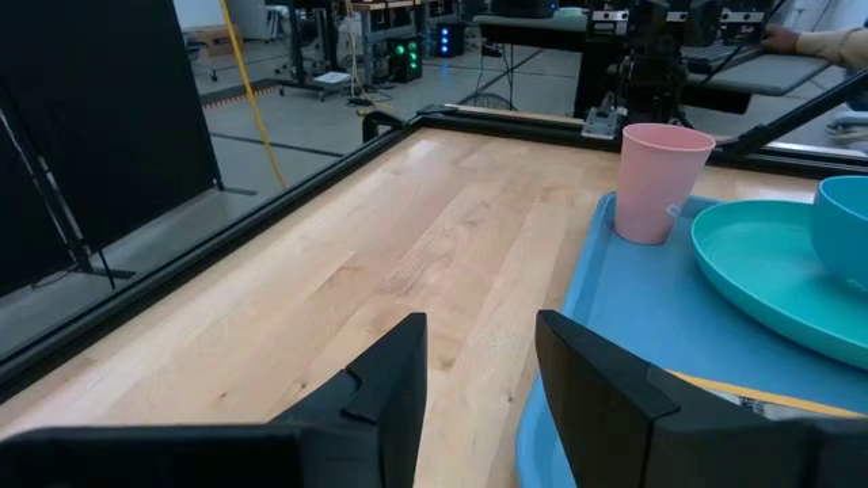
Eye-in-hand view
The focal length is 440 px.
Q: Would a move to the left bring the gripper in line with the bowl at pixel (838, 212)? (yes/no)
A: no
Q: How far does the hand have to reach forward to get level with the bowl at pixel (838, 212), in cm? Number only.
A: 24.3
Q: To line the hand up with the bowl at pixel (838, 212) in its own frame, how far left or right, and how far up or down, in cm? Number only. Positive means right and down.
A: [31.2, 3.6]
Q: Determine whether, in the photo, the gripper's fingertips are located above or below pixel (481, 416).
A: above
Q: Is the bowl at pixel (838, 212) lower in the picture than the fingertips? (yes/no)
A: no
